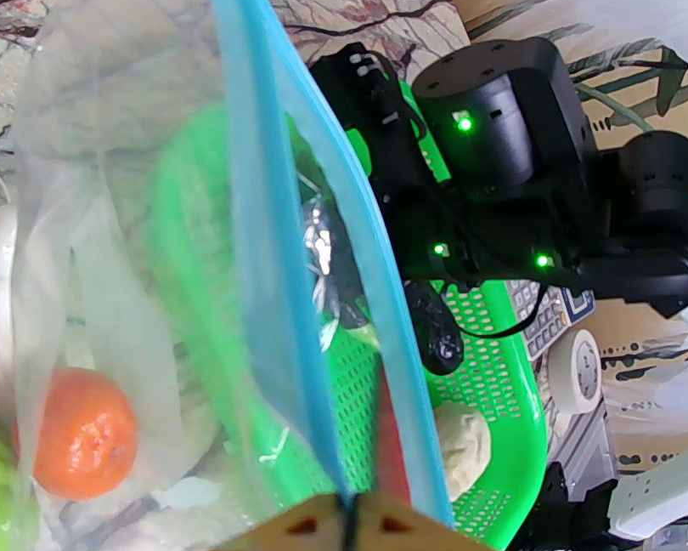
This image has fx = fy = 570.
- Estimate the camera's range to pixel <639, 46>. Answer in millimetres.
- Close to 637mm.
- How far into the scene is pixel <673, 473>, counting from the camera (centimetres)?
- Somewhere near 42.7cm.
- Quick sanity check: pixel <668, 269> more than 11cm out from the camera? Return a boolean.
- true
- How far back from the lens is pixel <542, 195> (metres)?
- It's roughly 0.243m from the lens.
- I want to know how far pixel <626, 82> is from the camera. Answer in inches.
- I'd say 26.3in.
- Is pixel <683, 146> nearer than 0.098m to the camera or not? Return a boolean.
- false
